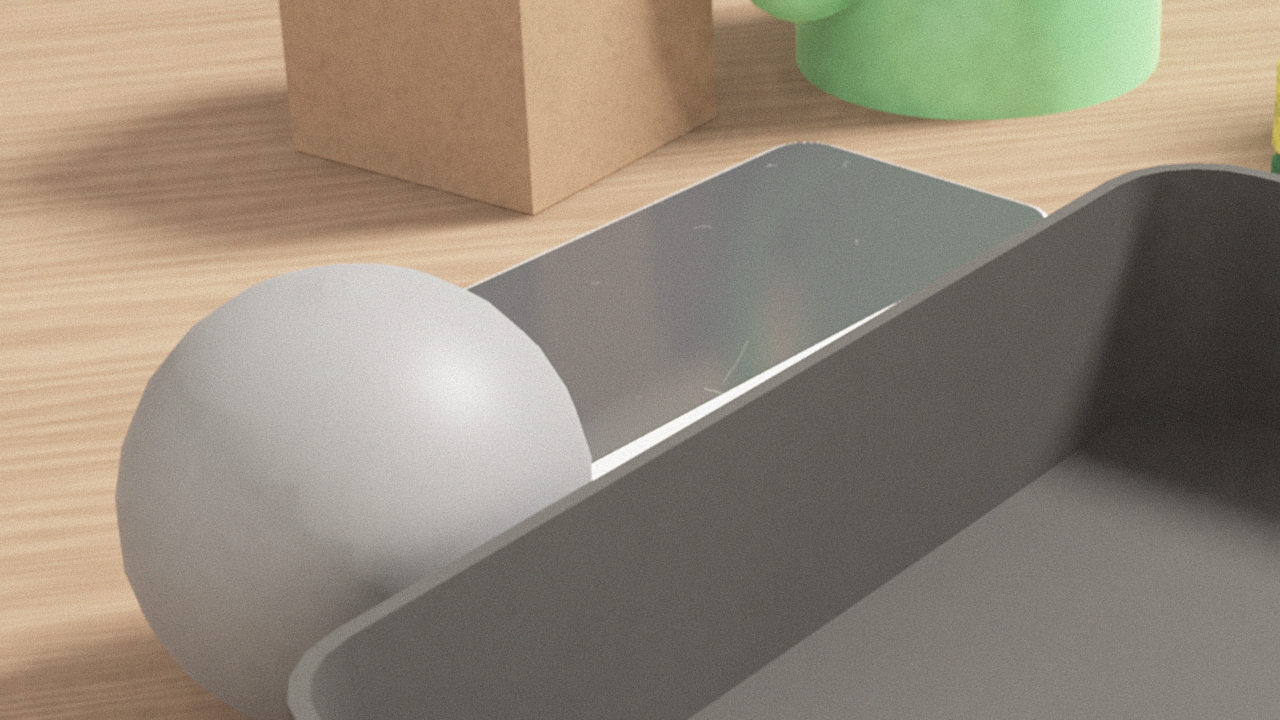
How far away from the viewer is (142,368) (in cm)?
51.7

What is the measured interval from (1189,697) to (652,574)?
0.080 m

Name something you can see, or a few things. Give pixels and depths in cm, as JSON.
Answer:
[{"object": "ball", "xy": [328, 464], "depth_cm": 36.7}]

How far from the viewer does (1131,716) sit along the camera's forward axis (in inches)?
15.66

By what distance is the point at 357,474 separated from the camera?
0.367 m

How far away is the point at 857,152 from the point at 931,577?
0.585ft

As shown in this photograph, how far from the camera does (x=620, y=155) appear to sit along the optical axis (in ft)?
1.933

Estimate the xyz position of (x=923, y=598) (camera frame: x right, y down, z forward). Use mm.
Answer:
(43, 36, 428)

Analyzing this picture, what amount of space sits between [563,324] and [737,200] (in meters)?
0.062

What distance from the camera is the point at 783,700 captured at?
0.405 meters

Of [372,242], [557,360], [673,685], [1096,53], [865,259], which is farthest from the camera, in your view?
[1096,53]

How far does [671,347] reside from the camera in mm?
497

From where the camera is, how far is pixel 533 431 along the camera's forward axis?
0.381 metres

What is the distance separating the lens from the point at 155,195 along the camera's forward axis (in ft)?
1.935

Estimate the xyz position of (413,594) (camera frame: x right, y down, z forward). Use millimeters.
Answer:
(-28, 29, 350)

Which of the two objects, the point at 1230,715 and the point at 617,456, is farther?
the point at 617,456

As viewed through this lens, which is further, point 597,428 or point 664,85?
point 664,85

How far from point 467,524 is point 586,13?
217 millimetres
